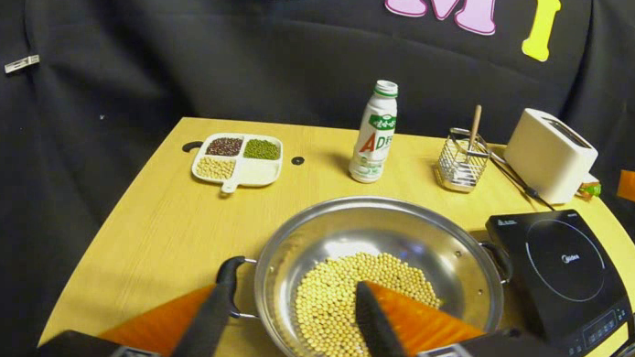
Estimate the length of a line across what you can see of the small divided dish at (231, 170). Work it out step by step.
True size ~ 16.2 cm
Edge pixels: (192, 162), (281, 162)
Size in pixels = 281 - 192 = 89 px
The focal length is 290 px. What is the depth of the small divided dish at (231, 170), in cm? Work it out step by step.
Depth = focal length * true size / size in pixels = 290 * 16.2 / 89 = 52.8 cm
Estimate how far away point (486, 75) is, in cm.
69.5
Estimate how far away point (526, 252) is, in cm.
29.0
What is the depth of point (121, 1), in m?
0.52
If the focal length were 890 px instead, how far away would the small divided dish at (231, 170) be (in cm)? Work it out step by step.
Depth = focal length * true size / size in pixels = 890 * 16.2 / 89 = 162.0 cm
